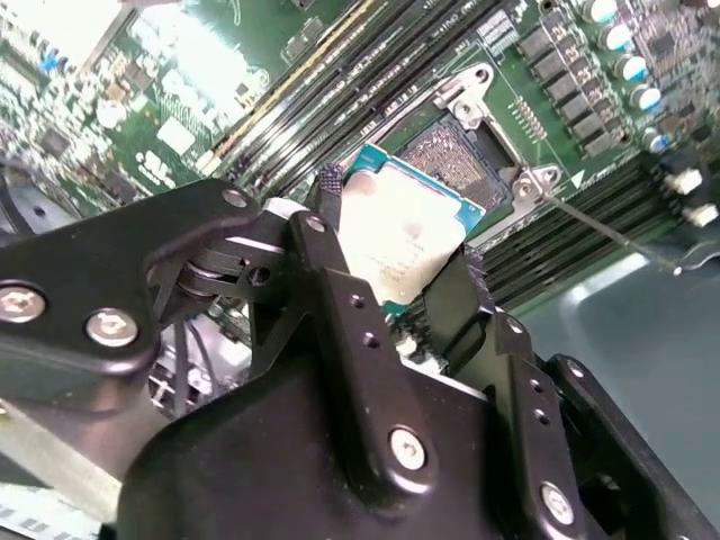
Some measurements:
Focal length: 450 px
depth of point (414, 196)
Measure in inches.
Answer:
The depth is 5.5 inches.
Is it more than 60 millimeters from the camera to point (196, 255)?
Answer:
Yes
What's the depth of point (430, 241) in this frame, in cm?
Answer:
14.6 centimeters or so.
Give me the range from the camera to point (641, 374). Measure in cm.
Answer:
Somewhere near 18.2 centimeters.
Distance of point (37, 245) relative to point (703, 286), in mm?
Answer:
Looks like 231 millimeters.
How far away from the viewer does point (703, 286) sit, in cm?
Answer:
That's 18.9 centimeters.
